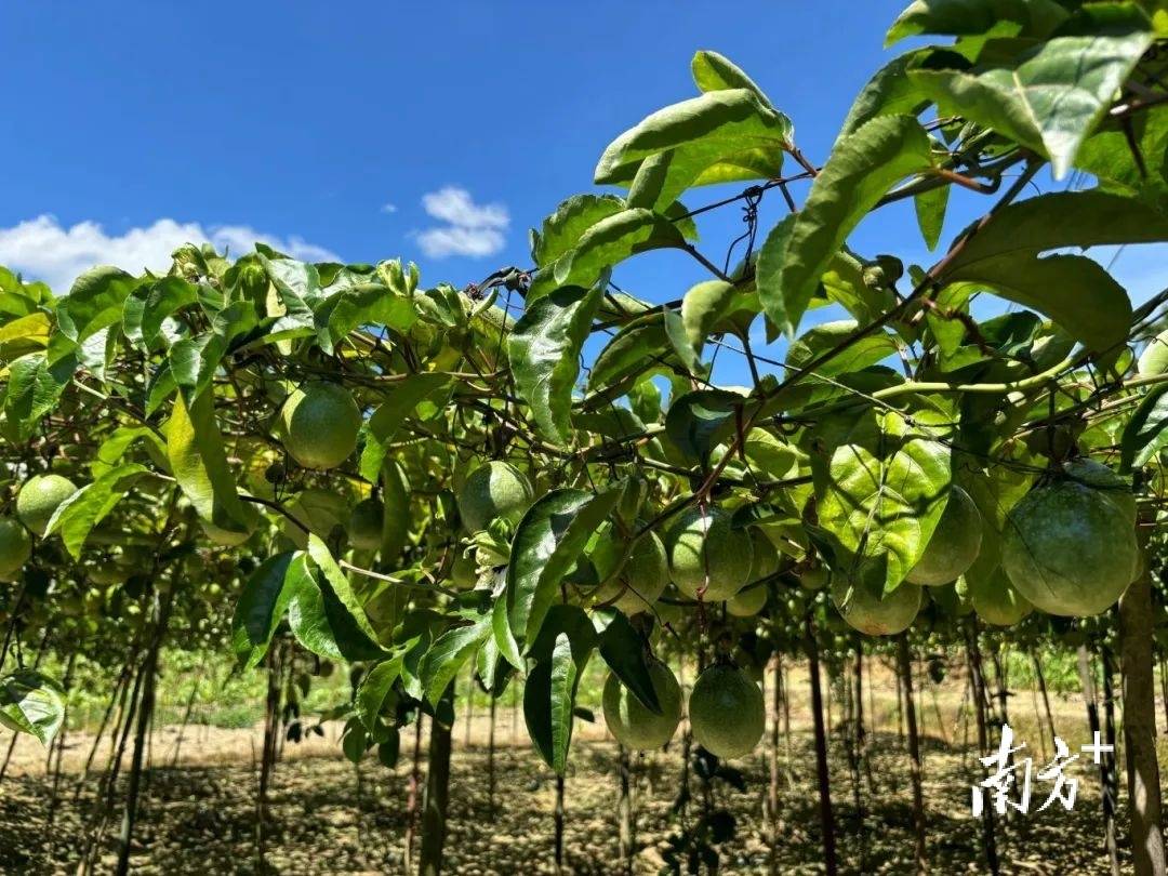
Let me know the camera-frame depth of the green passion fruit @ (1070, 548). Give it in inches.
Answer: I'd say 23.6 inches.
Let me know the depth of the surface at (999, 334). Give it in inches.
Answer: I'd say 28.6 inches.
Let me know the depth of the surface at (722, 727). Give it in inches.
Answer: I'd say 30.3 inches.
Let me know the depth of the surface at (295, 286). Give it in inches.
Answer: I'd say 29.9 inches.
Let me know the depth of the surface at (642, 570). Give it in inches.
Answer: I'd say 30.1 inches.
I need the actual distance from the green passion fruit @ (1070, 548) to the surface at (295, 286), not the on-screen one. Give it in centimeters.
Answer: roughly 48.3 centimeters
